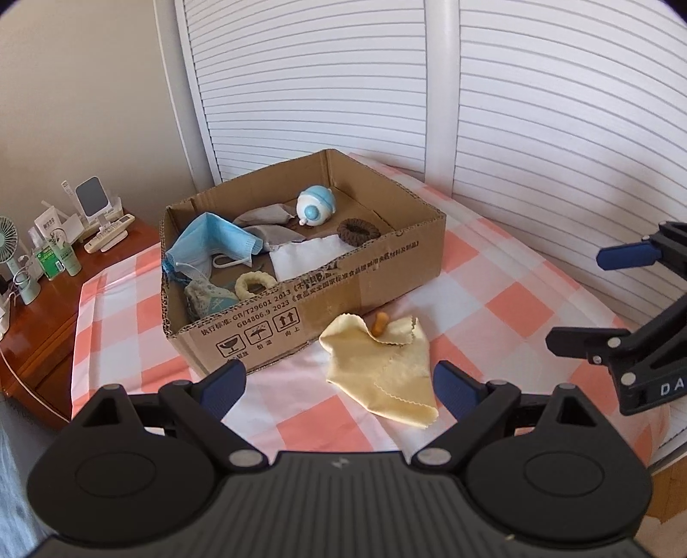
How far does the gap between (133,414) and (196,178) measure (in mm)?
1066

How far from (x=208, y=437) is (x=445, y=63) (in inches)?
19.33

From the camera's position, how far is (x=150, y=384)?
0.263 metres

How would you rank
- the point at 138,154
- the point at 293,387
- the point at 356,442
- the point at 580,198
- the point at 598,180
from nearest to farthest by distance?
the point at 356,442
the point at 293,387
the point at 598,180
the point at 580,198
the point at 138,154

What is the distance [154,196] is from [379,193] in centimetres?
83.3

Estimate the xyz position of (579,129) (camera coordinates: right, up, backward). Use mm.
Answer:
(317, 210, -297)

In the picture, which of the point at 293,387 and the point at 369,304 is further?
the point at 369,304

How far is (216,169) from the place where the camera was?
951 mm

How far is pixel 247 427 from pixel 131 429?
0.191m

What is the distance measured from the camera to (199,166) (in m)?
0.940

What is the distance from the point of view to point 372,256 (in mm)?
256

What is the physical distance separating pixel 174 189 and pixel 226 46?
50.2 cm

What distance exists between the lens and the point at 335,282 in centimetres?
25.3

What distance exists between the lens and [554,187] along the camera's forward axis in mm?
375

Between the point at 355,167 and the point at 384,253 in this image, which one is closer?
the point at 384,253

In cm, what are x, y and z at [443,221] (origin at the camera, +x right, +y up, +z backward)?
(9.3, 6.1, -27.6)

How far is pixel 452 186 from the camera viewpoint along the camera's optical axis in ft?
1.593

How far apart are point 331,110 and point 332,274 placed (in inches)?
18.77

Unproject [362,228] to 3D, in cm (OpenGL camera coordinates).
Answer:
(2.4, 6.7, -35.4)

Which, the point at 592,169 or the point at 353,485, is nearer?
the point at 353,485

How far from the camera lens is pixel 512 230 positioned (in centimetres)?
46.5

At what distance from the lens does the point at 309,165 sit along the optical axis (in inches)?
17.53

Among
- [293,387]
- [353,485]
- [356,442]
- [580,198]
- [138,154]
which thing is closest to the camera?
[353,485]
